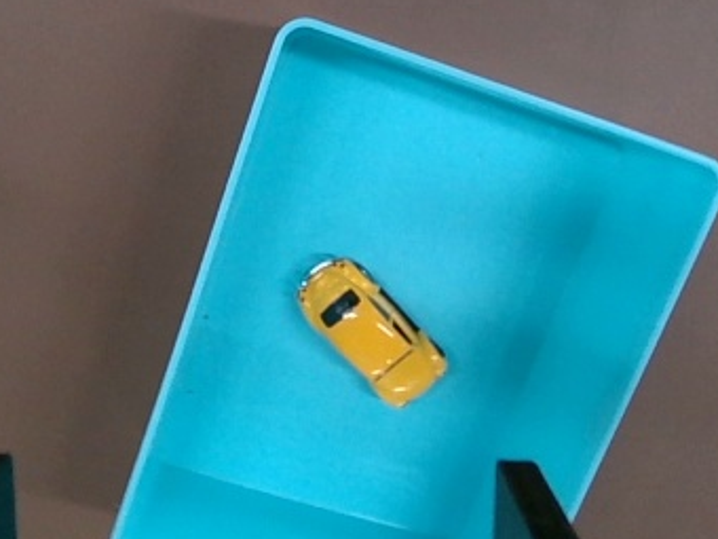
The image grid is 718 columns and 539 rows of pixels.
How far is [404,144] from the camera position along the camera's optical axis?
0.499 meters

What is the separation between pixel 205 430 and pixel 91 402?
7.6 centimetres

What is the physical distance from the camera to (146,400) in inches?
21.06

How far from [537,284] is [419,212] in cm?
9.1

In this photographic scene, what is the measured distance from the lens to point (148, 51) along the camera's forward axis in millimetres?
467

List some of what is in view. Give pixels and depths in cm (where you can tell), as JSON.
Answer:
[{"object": "bin", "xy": [250, 157]}, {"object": "car", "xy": [370, 335], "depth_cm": 50.3}]

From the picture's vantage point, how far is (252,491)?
1.843 feet

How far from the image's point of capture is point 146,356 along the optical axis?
1.725 ft

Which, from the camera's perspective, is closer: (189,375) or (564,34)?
(564,34)

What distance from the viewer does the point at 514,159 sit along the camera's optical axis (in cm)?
50.9

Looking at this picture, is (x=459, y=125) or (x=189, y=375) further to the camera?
(x=189, y=375)

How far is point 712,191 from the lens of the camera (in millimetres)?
396

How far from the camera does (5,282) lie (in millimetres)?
501

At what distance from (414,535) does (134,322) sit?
23.9 centimetres

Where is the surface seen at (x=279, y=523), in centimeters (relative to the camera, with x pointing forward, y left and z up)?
(54.4, 5.2, -16.2)

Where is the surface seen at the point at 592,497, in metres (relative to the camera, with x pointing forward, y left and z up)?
(0.589, -0.159, -0.155)
